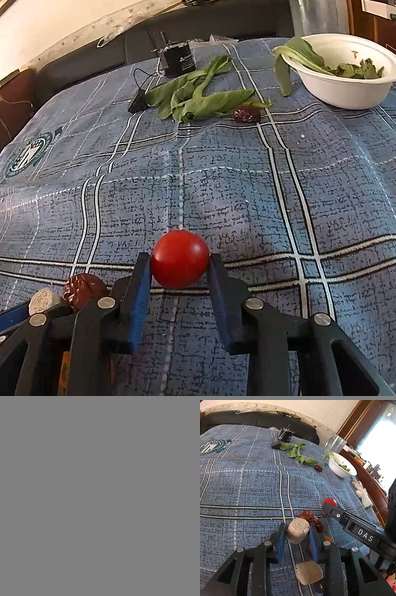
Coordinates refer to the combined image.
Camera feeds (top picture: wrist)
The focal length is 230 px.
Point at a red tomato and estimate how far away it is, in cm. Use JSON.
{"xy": [180, 258], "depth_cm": 11.1}
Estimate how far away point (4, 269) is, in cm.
18.0
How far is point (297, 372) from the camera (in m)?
0.076
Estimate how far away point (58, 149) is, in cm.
31.0
